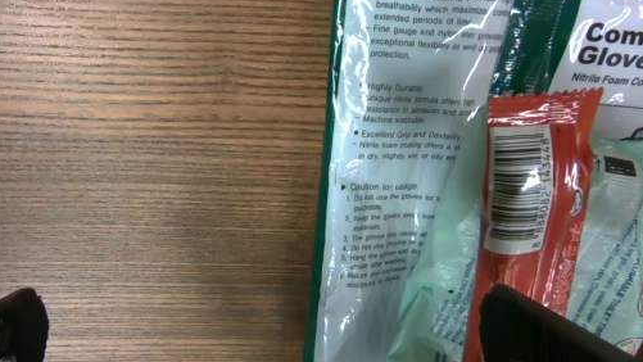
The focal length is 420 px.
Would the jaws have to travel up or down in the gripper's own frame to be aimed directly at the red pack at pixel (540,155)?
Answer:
up
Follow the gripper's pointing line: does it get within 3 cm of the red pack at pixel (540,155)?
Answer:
no
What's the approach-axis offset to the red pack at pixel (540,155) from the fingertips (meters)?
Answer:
0.019 m
